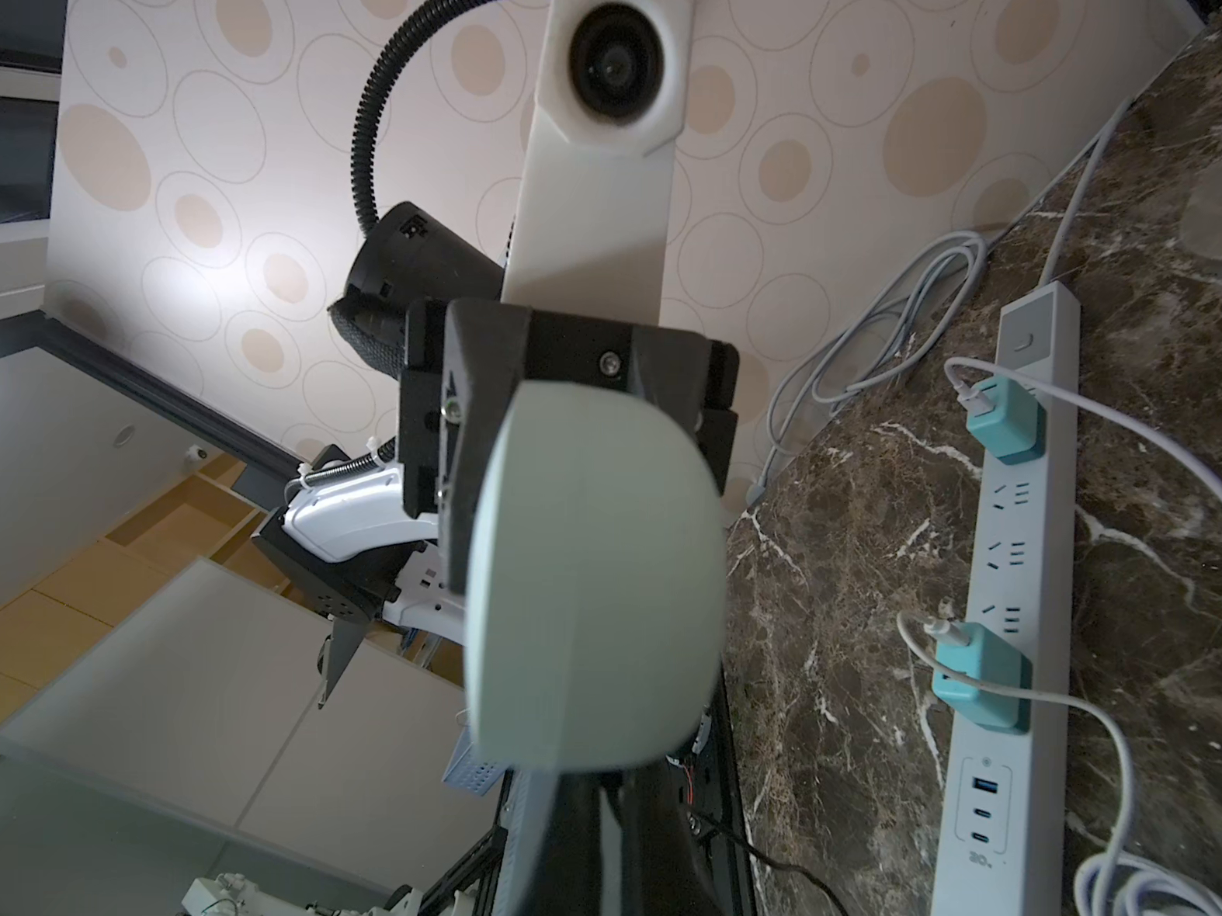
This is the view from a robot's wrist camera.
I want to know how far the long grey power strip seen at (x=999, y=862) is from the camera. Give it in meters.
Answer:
0.258
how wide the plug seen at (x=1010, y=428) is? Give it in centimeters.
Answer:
4.7
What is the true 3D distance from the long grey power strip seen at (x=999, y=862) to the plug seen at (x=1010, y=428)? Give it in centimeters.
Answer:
22.9
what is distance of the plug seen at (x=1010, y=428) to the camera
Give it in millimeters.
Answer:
336
